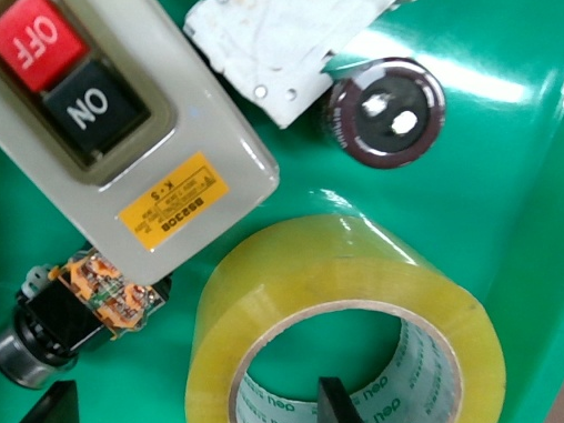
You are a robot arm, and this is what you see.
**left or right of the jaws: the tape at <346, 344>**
Right

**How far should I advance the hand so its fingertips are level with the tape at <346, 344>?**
33 mm

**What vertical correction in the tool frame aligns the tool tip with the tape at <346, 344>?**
6 mm up

